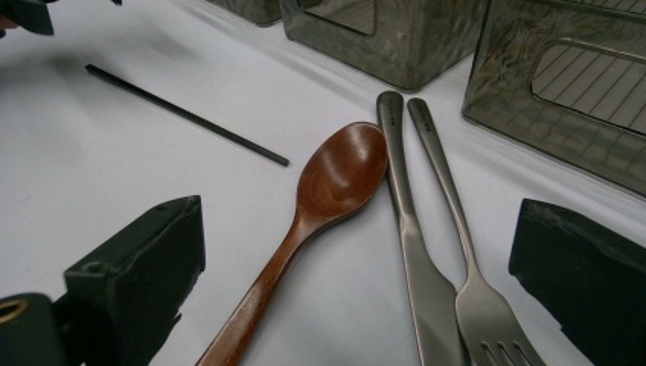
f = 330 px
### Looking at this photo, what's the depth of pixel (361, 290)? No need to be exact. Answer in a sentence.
It's roughly 6 inches from the lens.

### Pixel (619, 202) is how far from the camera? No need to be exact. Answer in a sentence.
I'd say 6 inches.

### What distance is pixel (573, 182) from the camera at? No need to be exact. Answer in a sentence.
I'd estimate 7 inches.

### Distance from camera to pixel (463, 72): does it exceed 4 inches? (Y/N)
Y

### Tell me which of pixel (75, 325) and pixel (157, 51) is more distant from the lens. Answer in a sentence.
Pixel (157, 51) lies farther out.

